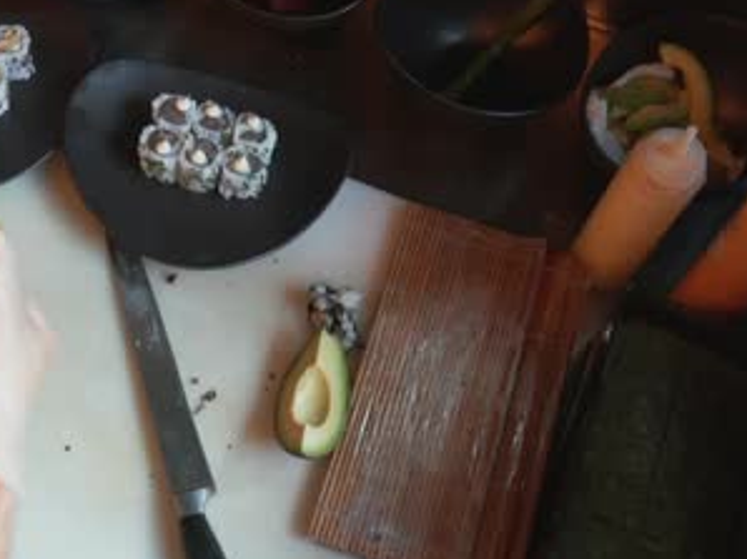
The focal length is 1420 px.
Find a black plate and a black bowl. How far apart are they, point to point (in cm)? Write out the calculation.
Black plate: pixel (176, 206), depth ≈ 108.2 cm
Black bowl: pixel (738, 88), depth ≈ 107.7 cm
Difference across the image ≈ 43.4 cm
Depth difference = 108.2 − 107.7 = 0.5 cm
Total distance = √(difference across the image² + depth difference²) = √(43.4² + 0.5²) = 43.4 cm
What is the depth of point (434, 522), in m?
0.957
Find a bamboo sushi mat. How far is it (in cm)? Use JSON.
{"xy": [454, 407], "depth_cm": 99.4}
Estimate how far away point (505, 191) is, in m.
1.114
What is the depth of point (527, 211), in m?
1.105
